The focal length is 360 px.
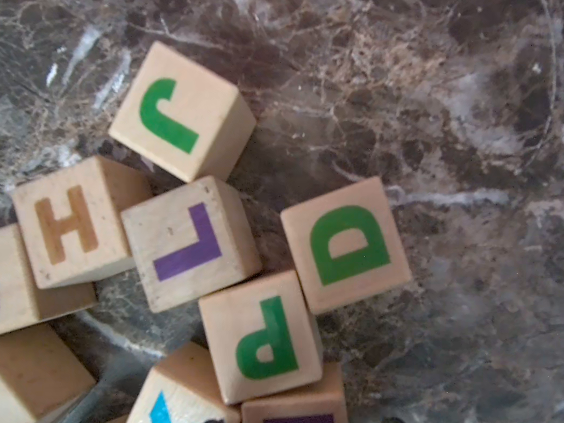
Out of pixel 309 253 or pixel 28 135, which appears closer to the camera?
pixel 309 253

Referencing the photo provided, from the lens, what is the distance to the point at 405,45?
13.2cm

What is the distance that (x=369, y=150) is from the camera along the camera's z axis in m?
0.13

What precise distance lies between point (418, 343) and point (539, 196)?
0.06 m

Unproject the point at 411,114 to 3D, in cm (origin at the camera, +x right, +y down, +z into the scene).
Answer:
(4.7, -3.2, 13.0)

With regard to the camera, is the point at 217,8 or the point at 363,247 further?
the point at 217,8

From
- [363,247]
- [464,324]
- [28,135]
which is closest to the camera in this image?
[363,247]

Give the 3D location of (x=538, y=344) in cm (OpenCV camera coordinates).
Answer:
(8.9, 4.3, 11.9)

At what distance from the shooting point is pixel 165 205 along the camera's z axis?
0.11 meters

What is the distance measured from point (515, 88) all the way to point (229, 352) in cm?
12.7

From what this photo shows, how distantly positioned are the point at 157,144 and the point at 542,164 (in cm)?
12.8

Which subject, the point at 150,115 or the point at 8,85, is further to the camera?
the point at 8,85

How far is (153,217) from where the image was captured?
4.20 inches

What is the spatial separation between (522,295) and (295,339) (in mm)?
83

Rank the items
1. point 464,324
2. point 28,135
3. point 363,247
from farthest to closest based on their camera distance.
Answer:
point 28,135
point 464,324
point 363,247

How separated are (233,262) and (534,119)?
4.45 inches

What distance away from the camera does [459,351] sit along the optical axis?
0.12m

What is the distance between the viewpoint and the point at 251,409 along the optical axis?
0.10m

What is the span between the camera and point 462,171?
0.13 metres

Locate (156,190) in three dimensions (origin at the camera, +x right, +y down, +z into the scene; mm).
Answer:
(-46, -7, 138)

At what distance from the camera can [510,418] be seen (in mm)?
118

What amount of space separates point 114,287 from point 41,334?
0.094 ft

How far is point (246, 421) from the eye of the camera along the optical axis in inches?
3.95
